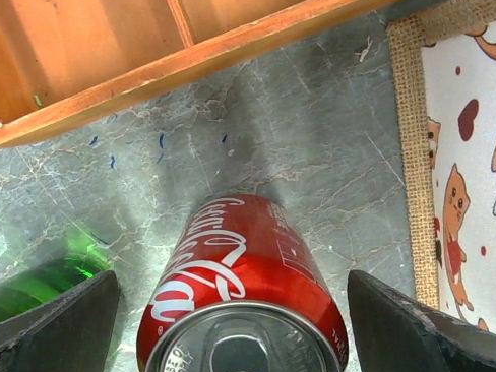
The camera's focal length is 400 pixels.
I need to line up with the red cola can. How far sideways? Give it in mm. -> 4 mm right, more or less.
